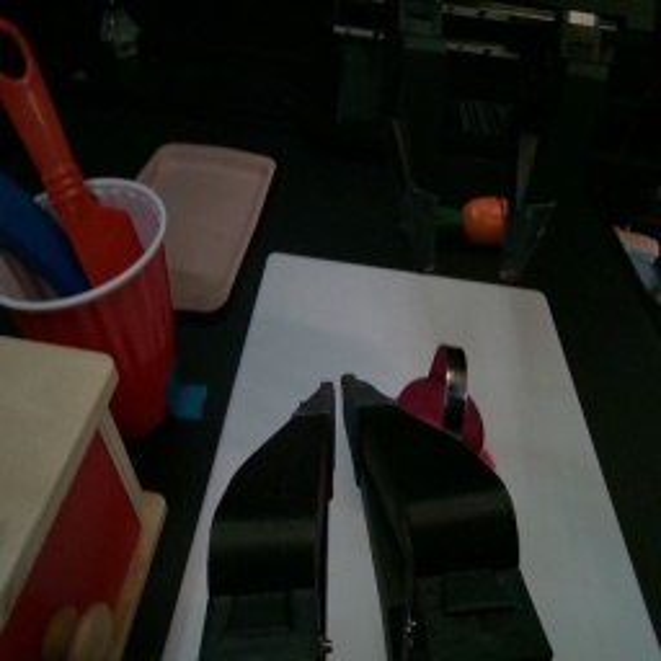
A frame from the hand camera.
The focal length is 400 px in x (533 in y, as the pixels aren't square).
From the lens, the surface at <613, 429> is about 303 mm away.
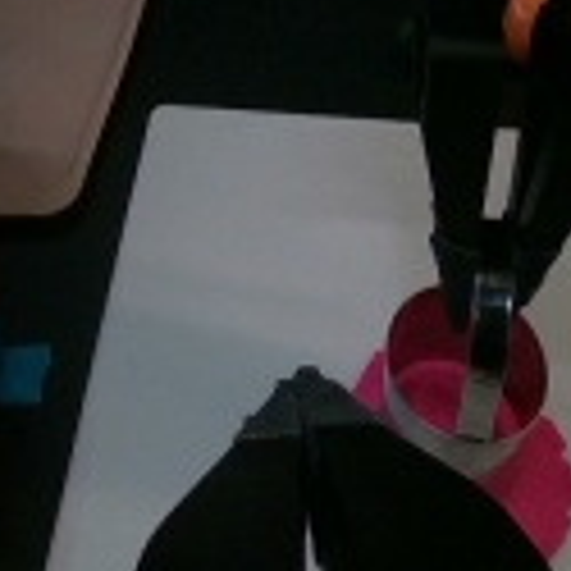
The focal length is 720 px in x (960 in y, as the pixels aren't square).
From the lens, the board @ <244, 207> is about 351 mm away.
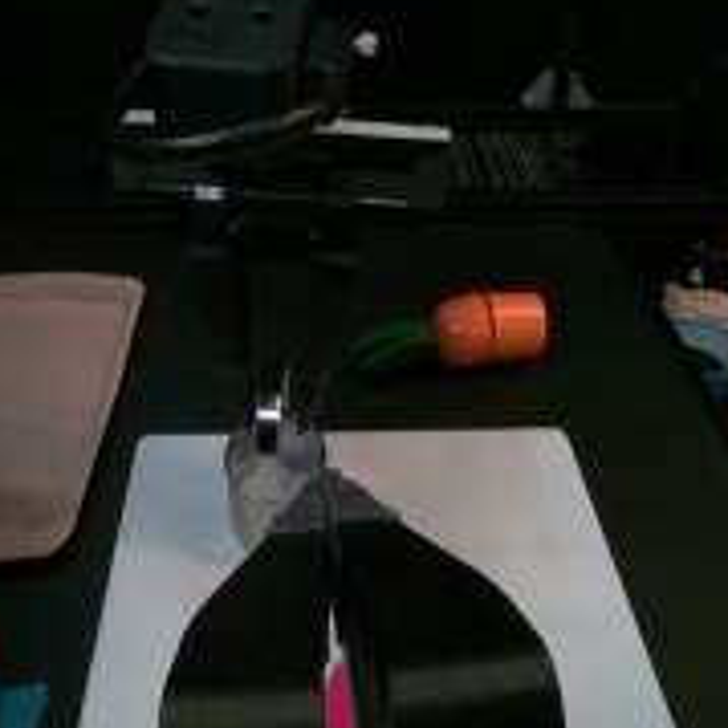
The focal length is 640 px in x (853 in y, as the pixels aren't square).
From the lens, the pink tray @ <18, 392> is about 406 mm away.
